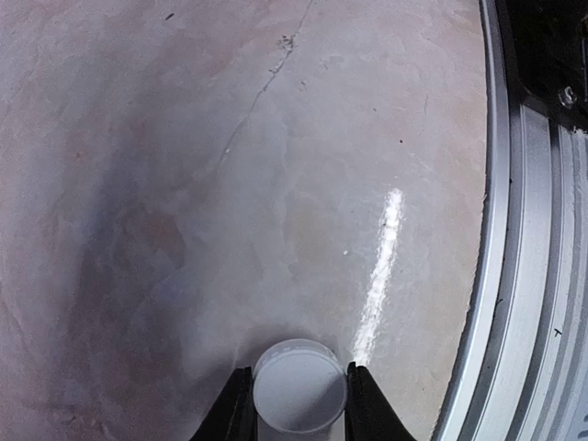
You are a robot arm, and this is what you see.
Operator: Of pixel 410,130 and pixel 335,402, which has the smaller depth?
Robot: Pixel 335,402.
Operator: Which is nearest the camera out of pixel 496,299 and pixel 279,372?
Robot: Pixel 279,372.
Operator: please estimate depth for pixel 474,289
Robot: 116 mm.
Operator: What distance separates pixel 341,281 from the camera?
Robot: 114 mm.
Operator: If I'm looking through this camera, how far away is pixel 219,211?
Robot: 116 mm.
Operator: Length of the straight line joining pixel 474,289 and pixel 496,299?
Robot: 13 mm.
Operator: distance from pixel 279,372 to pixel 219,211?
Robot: 60 mm.
